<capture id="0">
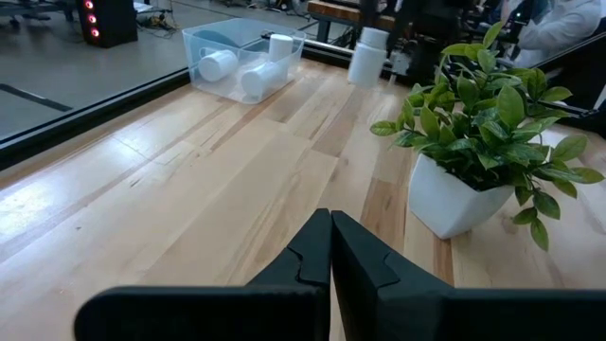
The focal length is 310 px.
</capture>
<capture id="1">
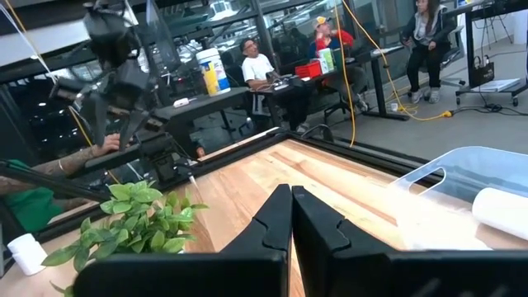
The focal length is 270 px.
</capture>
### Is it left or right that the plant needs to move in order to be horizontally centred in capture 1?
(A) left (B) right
(B)

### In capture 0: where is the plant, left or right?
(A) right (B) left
(A)

